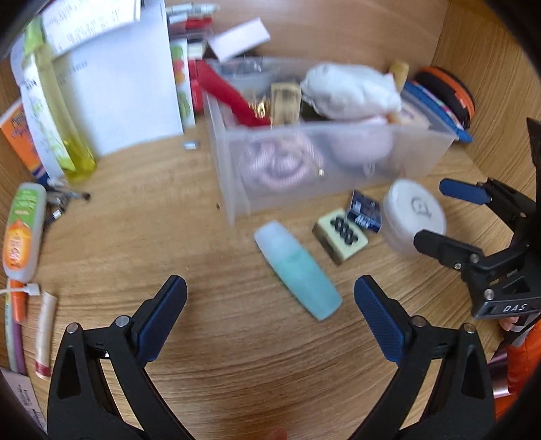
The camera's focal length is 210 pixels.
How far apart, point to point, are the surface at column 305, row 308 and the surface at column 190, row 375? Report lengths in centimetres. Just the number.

8.4

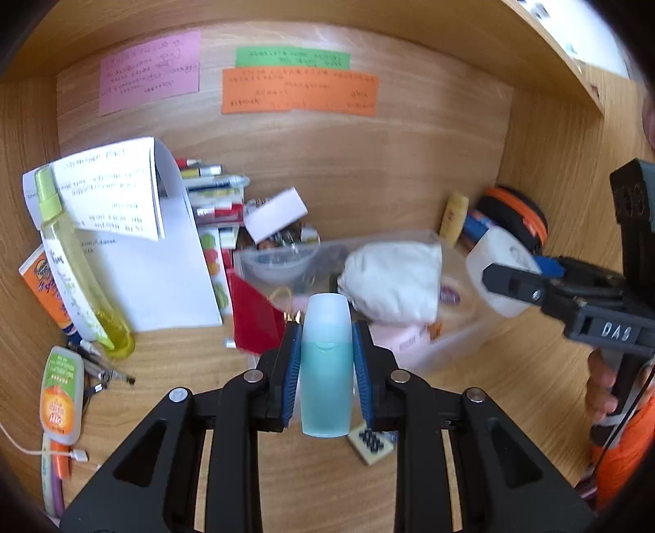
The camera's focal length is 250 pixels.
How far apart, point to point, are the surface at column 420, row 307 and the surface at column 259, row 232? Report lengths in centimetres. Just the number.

19.0

